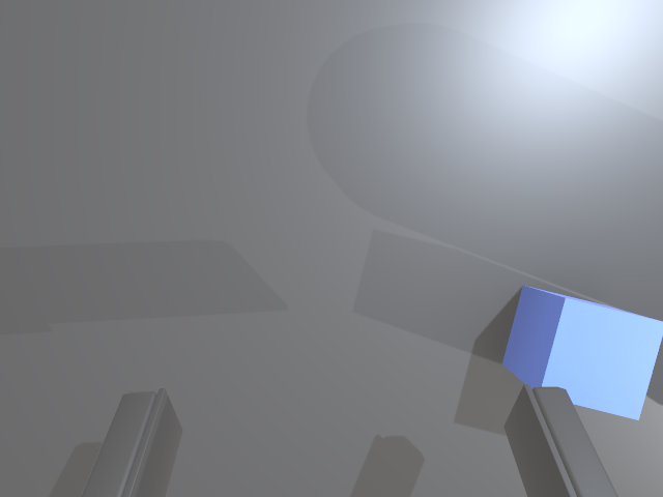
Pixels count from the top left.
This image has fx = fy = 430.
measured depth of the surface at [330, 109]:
172 mm
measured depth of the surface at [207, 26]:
172 mm
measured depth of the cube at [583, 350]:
140 mm
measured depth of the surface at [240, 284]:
176 mm
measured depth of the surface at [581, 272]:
171 mm
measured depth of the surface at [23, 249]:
178 mm
